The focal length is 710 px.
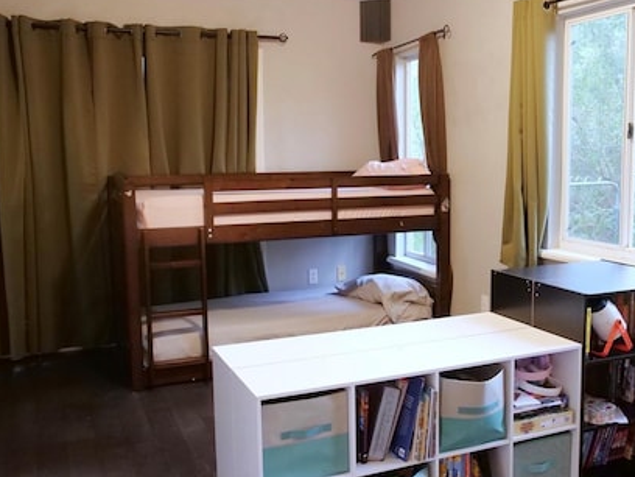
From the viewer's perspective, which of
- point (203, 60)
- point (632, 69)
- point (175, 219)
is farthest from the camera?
point (203, 60)

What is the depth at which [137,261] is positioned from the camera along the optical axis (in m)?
3.81

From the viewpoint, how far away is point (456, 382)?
88.9 inches

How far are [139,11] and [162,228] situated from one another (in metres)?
1.64

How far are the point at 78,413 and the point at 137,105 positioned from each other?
193 centimetres

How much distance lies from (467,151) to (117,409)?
233cm

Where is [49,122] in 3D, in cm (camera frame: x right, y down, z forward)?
(-159, -69, 441)

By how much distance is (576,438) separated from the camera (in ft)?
7.99

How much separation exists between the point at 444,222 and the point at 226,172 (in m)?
1.46

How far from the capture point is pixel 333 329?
416cm

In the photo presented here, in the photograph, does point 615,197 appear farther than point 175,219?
No

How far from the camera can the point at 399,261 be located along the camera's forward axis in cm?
504

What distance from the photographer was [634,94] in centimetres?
300

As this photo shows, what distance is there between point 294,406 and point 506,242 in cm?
183

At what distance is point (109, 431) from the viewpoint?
328 cm

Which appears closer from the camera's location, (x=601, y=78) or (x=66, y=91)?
(x=601, y=78)

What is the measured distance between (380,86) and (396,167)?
3.06 feet

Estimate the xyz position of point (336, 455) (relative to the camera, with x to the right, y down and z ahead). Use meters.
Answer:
(0.06, 0.65, 2.14)

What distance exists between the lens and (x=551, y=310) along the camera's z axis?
2.54 m

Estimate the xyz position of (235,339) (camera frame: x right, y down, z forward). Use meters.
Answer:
(-0.45, 0.56, 4.02)

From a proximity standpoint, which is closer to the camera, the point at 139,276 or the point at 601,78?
the point at 601,78

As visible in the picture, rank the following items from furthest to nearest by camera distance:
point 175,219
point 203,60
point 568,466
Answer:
point 203,60 > point 175,219 > point 568,466

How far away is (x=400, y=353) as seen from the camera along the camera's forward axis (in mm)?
2366
